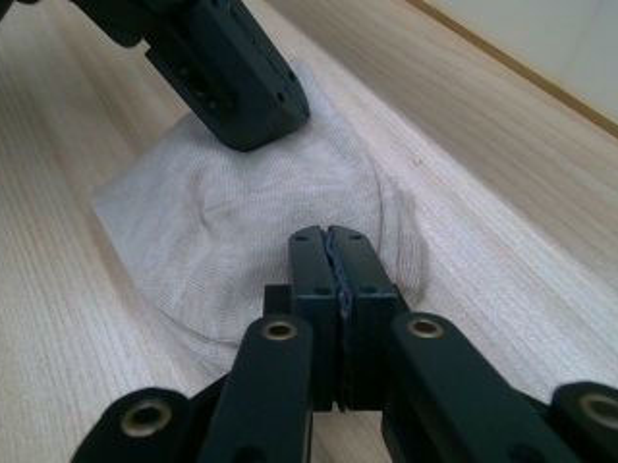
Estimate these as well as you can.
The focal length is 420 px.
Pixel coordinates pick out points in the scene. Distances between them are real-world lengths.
distance point 306,141 and point 10,444
11.3 cm
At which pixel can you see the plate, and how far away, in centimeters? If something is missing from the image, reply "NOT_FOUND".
NOT_FOUND
Do you have the cloth in sight? (Y/N)
Y
Q: distance between point 259,29 and point 435,321?
8.8 cm
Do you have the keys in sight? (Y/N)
N
